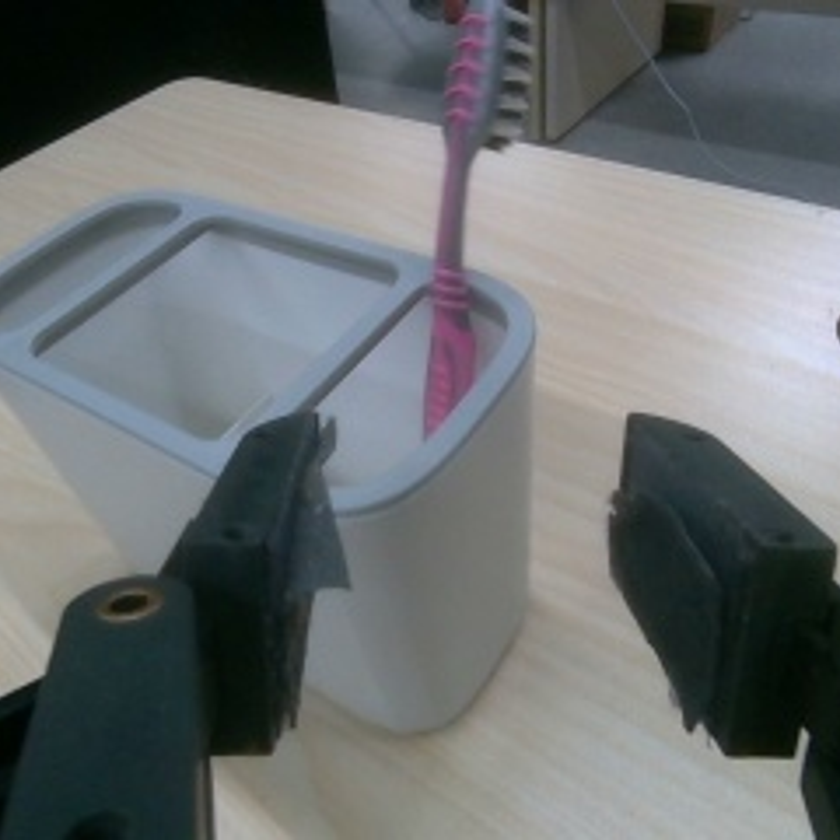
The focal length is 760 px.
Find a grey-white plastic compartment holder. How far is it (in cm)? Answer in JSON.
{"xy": [187, 316], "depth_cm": 24.5}
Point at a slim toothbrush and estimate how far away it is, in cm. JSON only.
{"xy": [449, 362], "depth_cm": 17.9}
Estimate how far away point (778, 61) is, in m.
2.03
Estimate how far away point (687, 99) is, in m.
1.94
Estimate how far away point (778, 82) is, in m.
1.95
